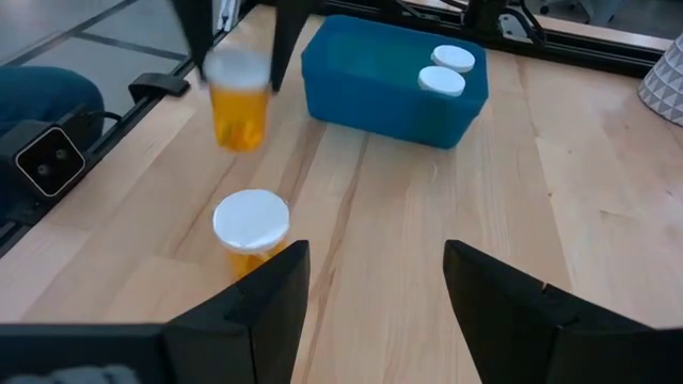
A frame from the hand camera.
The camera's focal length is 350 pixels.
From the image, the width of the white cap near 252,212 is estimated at 44 mm.
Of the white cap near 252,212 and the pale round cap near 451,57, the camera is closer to the white cap.
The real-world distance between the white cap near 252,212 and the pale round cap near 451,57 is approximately 275 mm.
